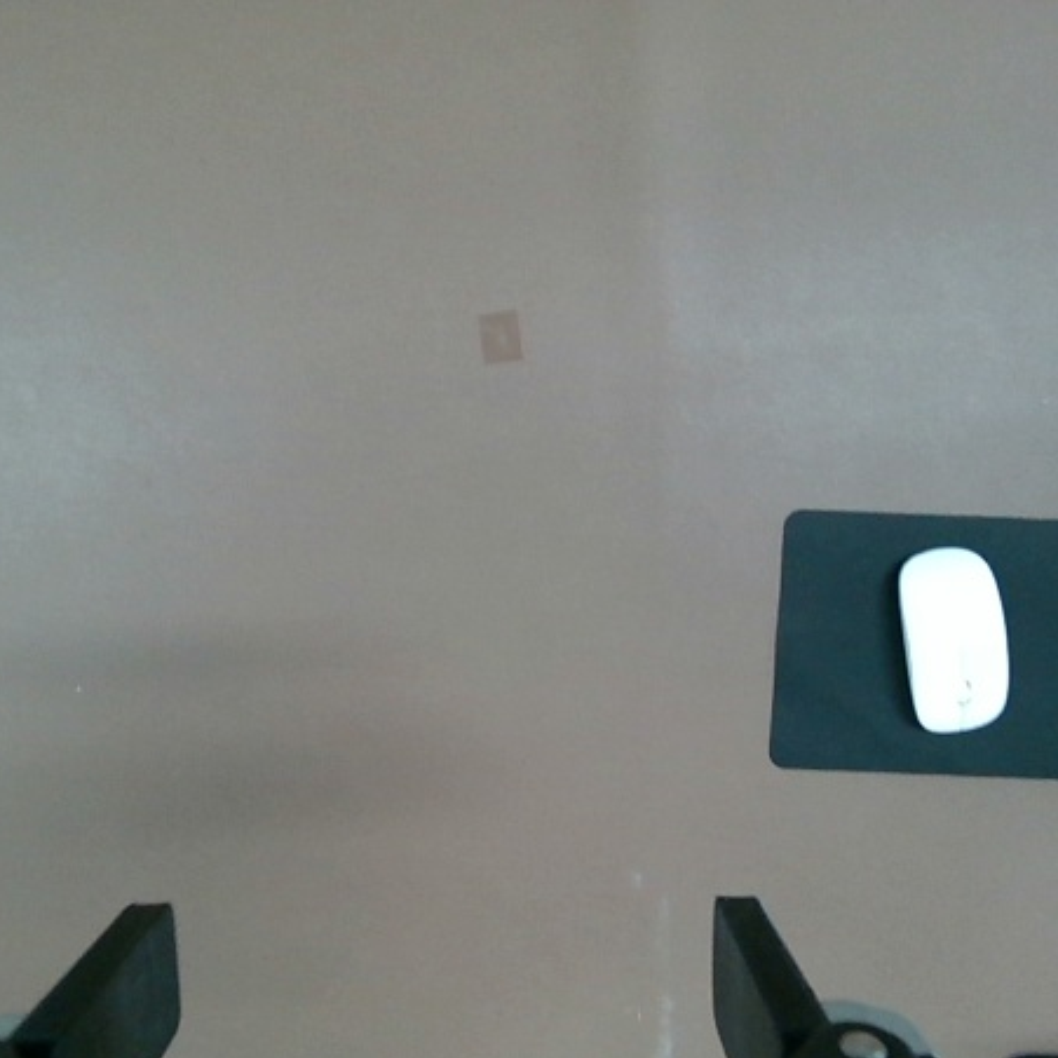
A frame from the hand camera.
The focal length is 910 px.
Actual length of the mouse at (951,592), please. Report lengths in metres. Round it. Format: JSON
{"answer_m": 0.11}
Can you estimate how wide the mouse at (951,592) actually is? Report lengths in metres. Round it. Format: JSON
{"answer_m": 0.06}
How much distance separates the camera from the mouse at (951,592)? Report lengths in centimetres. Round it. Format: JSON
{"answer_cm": 54}
